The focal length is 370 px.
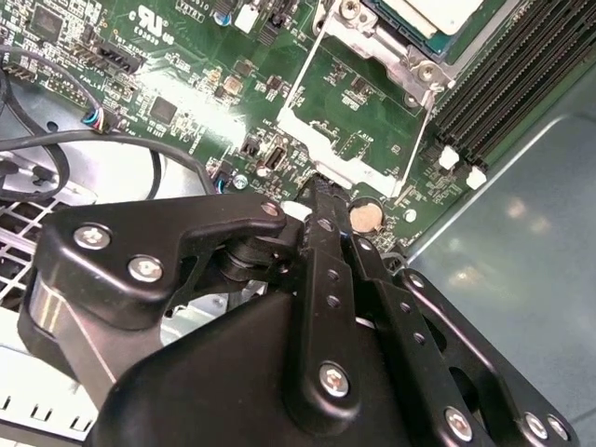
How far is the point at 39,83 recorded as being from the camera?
174 millimetres

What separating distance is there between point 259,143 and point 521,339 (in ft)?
0.485

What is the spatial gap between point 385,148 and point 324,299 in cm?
13.4

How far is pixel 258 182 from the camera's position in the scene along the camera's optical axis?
8.09 inches

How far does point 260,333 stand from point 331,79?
140 millimetres

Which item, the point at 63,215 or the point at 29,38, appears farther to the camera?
the point at 29,38

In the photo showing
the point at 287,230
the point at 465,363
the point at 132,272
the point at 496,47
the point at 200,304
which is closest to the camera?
the point at 132,272

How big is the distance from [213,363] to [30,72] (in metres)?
0.182

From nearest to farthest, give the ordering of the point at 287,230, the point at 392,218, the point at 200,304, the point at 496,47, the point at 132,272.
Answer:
1. the point at 132,272
2. the point at 287,230
3. the point at 200,304
4. the point at 496,47
5. the point at 392,218

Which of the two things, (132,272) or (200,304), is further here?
(200,304)

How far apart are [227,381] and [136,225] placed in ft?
0.127

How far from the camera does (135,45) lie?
0.167 metres

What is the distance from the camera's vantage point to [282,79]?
0.579 ft

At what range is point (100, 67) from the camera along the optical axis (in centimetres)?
17.1

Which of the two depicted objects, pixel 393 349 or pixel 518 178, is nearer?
pixel 393 349

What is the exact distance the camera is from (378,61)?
172 mm

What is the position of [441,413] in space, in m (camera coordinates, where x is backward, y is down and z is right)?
(-0.066, 0.035, 0.026)

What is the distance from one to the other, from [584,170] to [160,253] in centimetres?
17.5

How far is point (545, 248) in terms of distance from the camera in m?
0.156

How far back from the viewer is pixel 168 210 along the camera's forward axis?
3.51 inches

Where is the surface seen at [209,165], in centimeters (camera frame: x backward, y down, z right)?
(-19.9, -3.0, -4.7)

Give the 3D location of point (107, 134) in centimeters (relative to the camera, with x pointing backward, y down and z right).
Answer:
(-17.9, -4.2, -9.2)

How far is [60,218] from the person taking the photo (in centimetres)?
7.0
